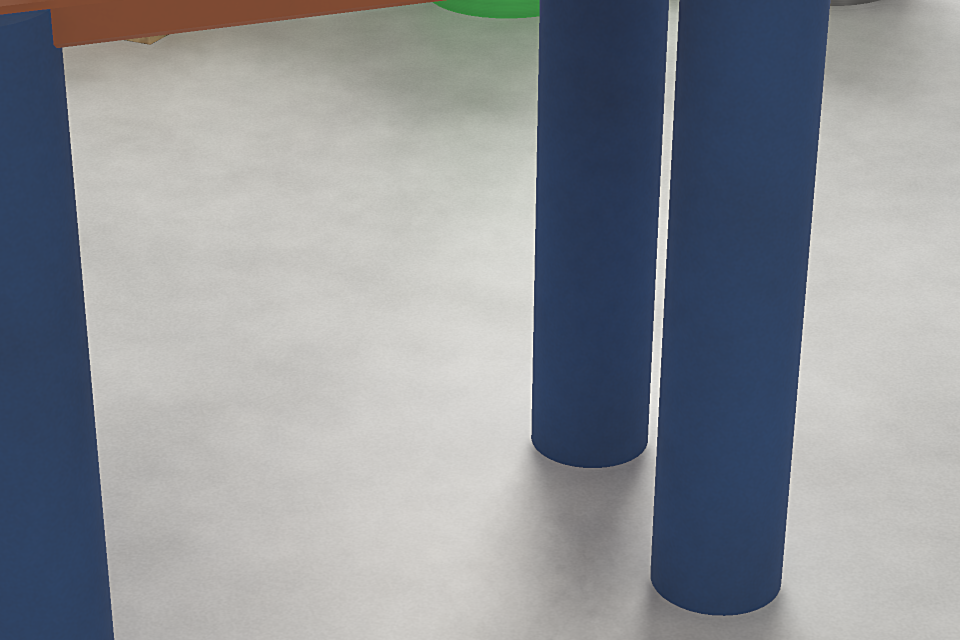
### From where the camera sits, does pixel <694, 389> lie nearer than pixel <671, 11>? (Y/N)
Y.

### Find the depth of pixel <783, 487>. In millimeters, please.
433 mm.

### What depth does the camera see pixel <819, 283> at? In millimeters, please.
582 mm.

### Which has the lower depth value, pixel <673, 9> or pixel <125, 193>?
Pixel <125, 193>.

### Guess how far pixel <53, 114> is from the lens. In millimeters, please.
341 mm.

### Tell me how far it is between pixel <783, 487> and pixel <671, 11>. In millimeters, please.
386 mm.

